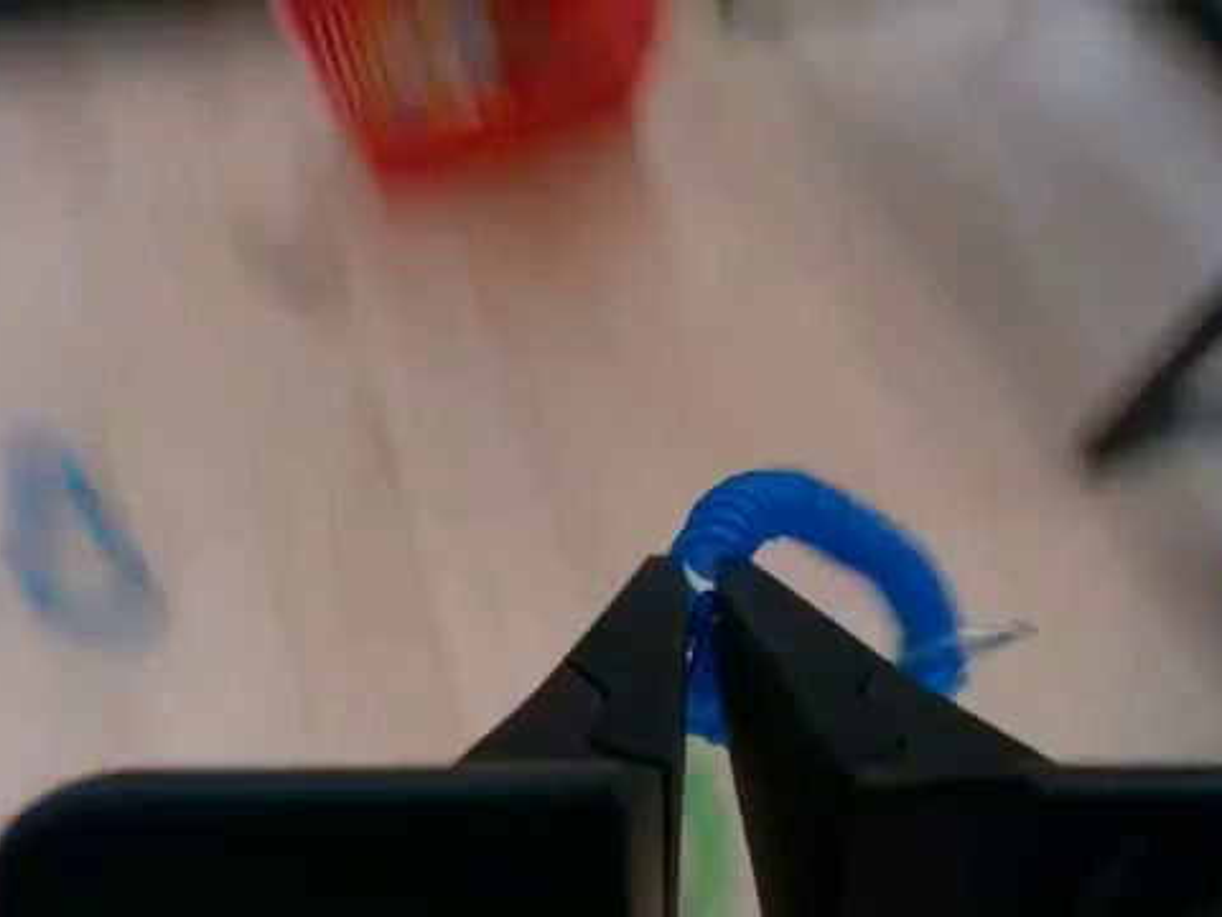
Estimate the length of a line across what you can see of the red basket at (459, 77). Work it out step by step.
True size ≈ 13.5 cm
Edges: (324, 86), (635, 86)
Apparent size = 635 - 324 = 311 px
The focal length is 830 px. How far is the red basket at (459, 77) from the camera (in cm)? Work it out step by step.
Depth = focal length * true size / apparent size = 830 * 13.5 / 311 = 36.0 cm
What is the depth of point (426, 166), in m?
0.38
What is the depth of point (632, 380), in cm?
32.9
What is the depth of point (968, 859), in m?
0.04
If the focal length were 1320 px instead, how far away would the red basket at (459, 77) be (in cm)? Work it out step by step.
Depth = focal length * true size / apparent size = 1320 * 13.5 / 311 = 57.3 cm
